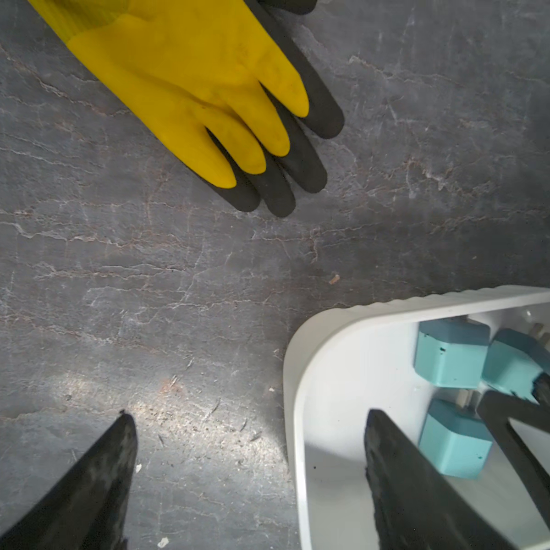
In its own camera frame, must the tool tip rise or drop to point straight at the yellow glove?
up
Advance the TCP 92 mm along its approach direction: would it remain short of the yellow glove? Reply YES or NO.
YES
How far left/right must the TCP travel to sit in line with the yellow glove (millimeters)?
left 26
